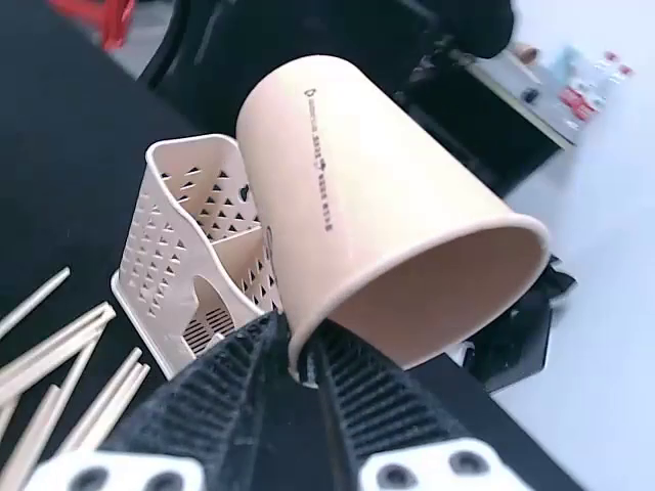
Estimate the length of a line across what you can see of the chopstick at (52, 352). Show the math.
Physical size ≈ 2.1 cm
Opposite edges: (45, 341), (60, 363)
Apparent size = √((60 - 45)² + (363 - 341)²) = 27 px
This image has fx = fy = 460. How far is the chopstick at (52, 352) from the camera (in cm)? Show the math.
Distance from the camera = focal length × physical size / apparent size = 460 × 2.1 / 27 = 35.8 cm
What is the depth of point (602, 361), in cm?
105.5
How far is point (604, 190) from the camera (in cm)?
146.8
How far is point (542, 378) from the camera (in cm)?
118.0
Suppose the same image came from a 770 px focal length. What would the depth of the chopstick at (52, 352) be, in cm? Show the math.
Distance from the camera = focal length × physical size / apparent size = 770 × 2.1 / 27 = 59.9 cm
